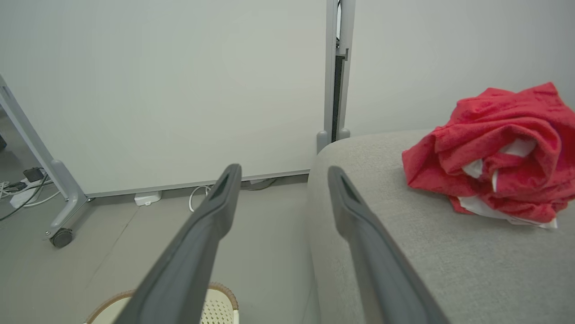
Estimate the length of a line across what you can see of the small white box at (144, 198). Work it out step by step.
Physical size ≈ 9.7 cm
Edges: (135, 200), (160, 197)
Size in pixels = √((160 − 135)² + (200 − 197)²) = 25 px
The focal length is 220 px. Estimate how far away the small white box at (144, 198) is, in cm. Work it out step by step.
Depth = focal length × physical size ÷ size in pixels = 220 × 9.7 ÷ 25 = 85.4 cm
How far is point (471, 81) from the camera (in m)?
0.70
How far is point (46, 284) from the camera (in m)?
0.60
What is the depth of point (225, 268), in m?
0.62
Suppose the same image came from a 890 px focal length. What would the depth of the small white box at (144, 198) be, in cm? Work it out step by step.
Depth = focal length × physical size ÷ size in pixels = 890 × 9.7 ÷ 25 = 345.3 cm
